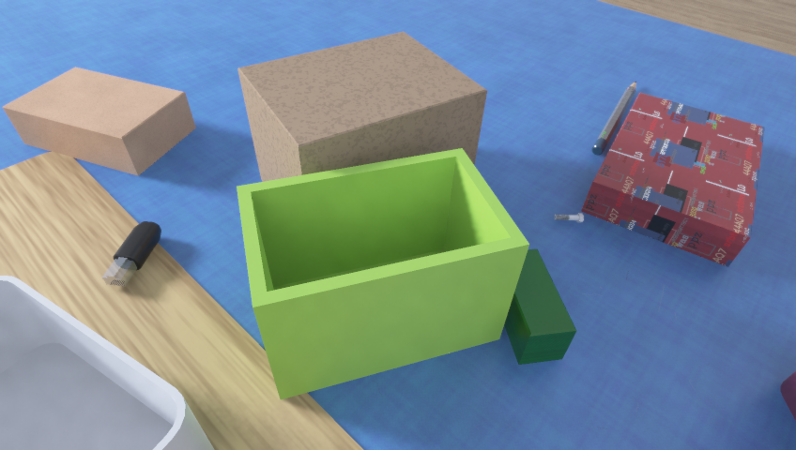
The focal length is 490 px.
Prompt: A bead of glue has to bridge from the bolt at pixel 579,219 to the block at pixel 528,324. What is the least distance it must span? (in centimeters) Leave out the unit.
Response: 6

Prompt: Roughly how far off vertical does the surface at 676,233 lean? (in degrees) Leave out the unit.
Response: 0

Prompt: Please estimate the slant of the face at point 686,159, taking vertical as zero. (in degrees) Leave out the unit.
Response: 90

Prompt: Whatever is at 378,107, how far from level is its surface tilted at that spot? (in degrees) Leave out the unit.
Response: 0

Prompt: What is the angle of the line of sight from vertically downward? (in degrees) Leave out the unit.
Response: 46

